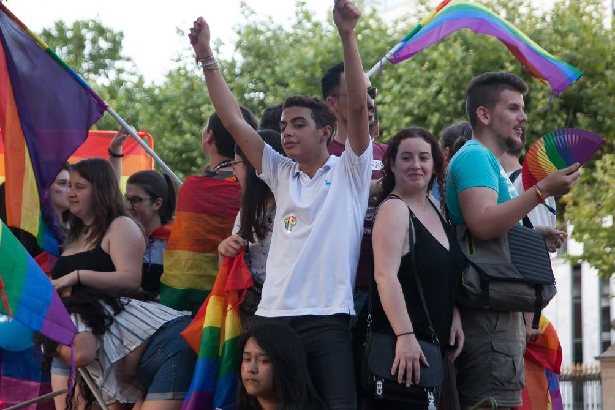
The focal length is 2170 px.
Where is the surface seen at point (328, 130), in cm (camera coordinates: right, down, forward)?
(9, -32, 930)

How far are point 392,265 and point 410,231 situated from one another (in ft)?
0.97

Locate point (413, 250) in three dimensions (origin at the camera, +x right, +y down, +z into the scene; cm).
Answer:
(43, 18, 870)

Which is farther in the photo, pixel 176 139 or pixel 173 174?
pixel 176 139

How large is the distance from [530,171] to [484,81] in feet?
2.11

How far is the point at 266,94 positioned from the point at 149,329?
3612cm

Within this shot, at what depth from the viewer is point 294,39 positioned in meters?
47.2

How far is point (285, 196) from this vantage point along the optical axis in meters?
9.10

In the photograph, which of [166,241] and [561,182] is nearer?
[561,182]

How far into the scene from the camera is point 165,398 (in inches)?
391

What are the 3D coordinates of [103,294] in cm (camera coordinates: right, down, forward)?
(-97, 43, 1038)

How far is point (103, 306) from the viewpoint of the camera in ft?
33.8

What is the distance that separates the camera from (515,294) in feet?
28.6

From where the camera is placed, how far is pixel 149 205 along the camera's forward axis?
12.1 metres

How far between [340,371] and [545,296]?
103cm

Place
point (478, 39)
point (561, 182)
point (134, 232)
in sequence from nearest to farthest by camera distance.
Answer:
1. point (561, 182)
2. point (134, 232)
3. point (478, 39)

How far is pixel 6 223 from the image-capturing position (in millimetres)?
12014

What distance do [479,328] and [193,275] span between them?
2.18 meters

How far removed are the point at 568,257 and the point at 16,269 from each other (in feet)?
122

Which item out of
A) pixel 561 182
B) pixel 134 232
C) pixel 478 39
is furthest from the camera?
pixel 478 39

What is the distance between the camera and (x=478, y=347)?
887 centimetres

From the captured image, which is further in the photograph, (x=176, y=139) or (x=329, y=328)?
(x=176, y=139)

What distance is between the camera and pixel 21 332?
38.2 ft
